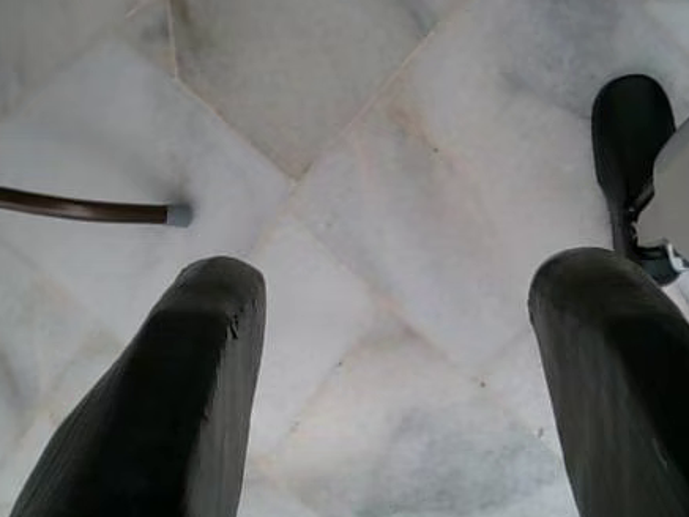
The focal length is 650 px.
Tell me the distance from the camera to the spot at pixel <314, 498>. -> ~28 inches
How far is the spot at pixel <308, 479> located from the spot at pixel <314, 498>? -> ~1 inch
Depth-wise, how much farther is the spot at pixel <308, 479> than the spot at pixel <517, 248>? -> ~4 inches
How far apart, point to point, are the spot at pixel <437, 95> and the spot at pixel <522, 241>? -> ~6 inches
